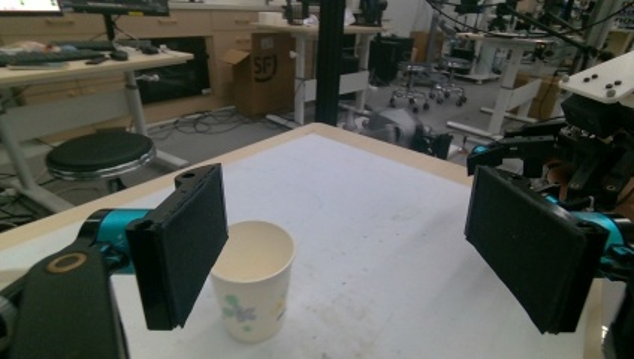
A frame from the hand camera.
Check which of the spot at (458, 222) and the spot at (202, 35) is farther from the camera.
The spot at (202, 35)
So how much further back is the spot at (362, 91) than the spot at (443, 286), then?
2496mm
Is the distance from the camera to the spot at (313, 299) greater than the distance to the spot at (138, 138)? Yes or no?
No
From this vantage point, how far off is the spot at (235, 72)?
2561mm
Roughly how far is the spot at (138, 138) from the spot at (235, 72) in the actual scene?
1550mm
